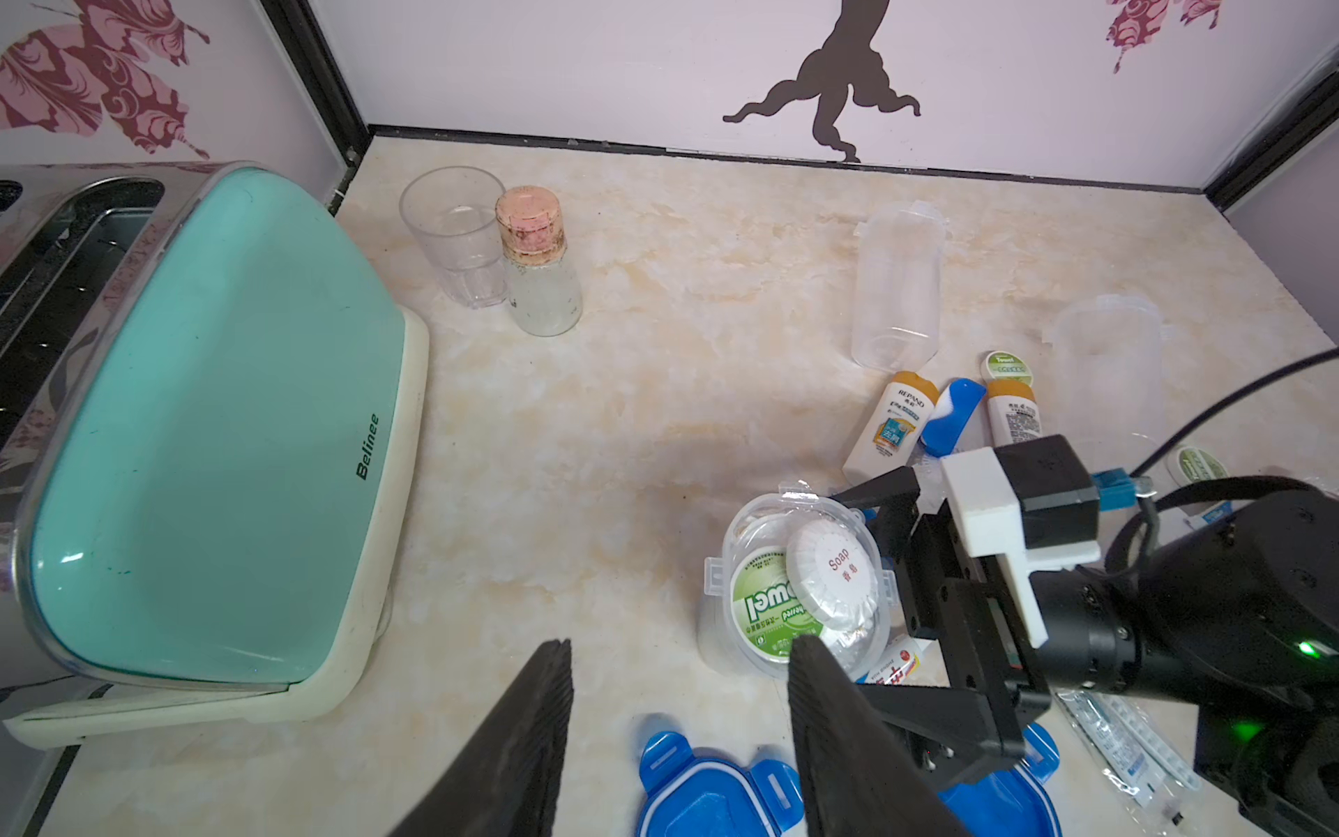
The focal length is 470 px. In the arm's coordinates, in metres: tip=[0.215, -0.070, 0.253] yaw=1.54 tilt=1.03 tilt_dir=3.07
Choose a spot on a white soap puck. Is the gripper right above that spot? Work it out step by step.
White soap puck: pixel (834, 569)
Spot straight below the gripper: (647, 701)
Gap right in the image: about 0.079 m
Gap up in the image: about 0.044 m
Image right, in the arm's axes = (cos(yaw), sin(yaw)) = (cos(1.54), sin(1.54)) = (0.031, 1.000)
Image up, in the arm's axes = (-sin(yaw), cos(yaw)) = (-1.000, 0.031)
Move = gap right * image right + gap up * image up = 0.079 * (0.031, 1.000) + 0.044 * (-1.000, 0.031) = (-0.042, 0.080) m
New position = tip + move = (0.215, -0.070) + (-0.042, 0.080) = (0.173, 0.010) m
Length of the move = sqrt((-0.042)^2 + 0.080^2) = 0.090 m
Lined up (within 0.02 m)? 0.090 >= 0.02, so no
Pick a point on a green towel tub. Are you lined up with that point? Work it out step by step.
Green towel tub: pixel (764, 605)
Spot straight below the gripper: (647, 701)
Gap right in the image: about 0.048 m
Gap up in the image: about 0.031 m
Image right, in the arm's axes = (cos(yaw), sin(yaw)) = (cos(1.54), sin(1.54)) = (0.031, 1.000)
Image up, in the arm's axes = (-sin(yaw), cos(yaw)) = (-1.000, 0.031)
Move = gap right * image right + gap up * image up = 0.048 * (0.031, 1.000) + 0.031 * (-1.000, 0.031) = (-0.030, 0.049) m
New position = tip + move = (0.215, -0.070) + (-0.030, 0.049) = (0.185, -0.021) m
Length of the move = sqrt((-0.030)^2 + 0.049^2) = 0.057 m
Lined up (within 0.02 m)? 0.057 >= 0.02, so no
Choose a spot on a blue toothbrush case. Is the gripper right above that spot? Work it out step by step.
Blue toothbrush case: pixel (956, 413)
Spot straight below the gripper: (647, 701)
Gap right in the image: about 0.271 m
Gap up in the image: about 0.208 m
Image right, in the arm's axes = (cos(yaw), sin(yaw)) = (cos(1.54), sin(1.54)) = (0.031, 1.000)
Image up, in the arm's axes = (-sin(yaw), cos(yaw)) = (-1.000, 0.031)
Move = gap right * image right + gap up * image up = 0.271 * (0.031, 1.000) + 0.208 * (-1.000, 0.031) = (-0.200, 0.277) m
New position = tip + move = (0.215, -0.070) + (-0.200, 0.277) = (0.015, 0.207) m
Length of the move = sqrt((-0.200)^2 + 0.277^2) = 0.342 m
Lined up (within 0.02 m)? 0.342 >= 0.02, so no
